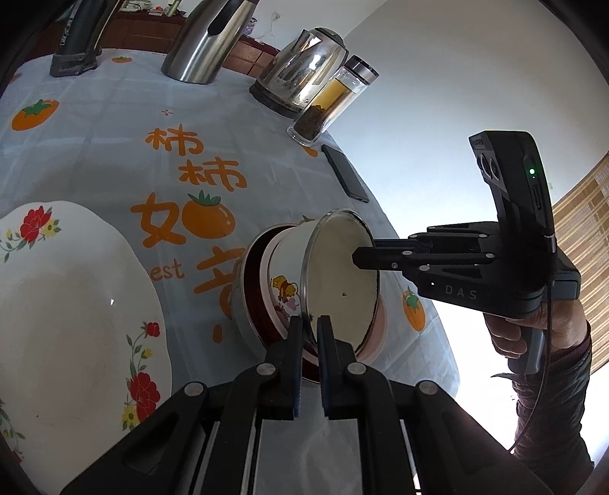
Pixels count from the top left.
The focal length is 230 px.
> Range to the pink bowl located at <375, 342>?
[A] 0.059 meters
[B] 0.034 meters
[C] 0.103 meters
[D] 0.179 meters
D
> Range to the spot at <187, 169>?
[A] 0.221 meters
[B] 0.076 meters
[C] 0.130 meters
A
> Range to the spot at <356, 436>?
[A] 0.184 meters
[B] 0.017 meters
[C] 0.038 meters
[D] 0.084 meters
A
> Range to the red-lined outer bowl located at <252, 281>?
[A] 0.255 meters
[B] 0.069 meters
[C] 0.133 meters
C
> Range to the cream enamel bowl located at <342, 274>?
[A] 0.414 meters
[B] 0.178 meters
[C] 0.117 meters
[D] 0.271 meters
B
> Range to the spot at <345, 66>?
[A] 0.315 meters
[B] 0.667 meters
A
